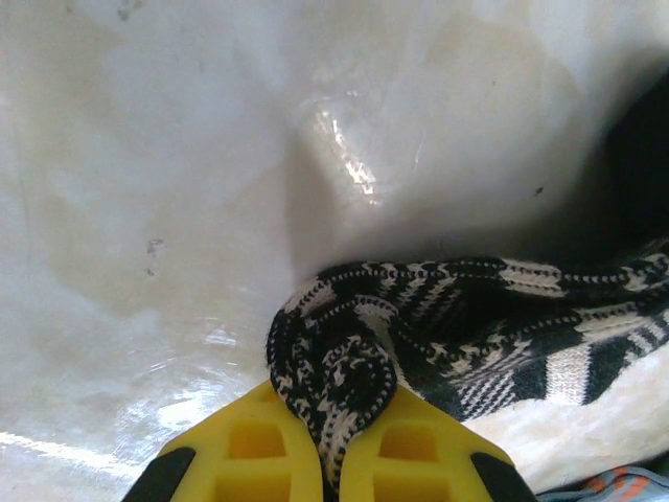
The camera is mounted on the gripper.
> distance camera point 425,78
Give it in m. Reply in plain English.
Point 425,78 has a depth from the camera of 0.066m.
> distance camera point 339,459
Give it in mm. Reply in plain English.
The range from the camera to point 339,459 is 63mm.
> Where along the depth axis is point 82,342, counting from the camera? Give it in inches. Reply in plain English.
Looking through the camera, point 82,342 is about 3.2in away.
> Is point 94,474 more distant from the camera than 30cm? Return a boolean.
false
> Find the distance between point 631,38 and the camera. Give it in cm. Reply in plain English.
The distance between the lens and point 631,38 is 7.2cm.
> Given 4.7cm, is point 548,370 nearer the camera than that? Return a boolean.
false
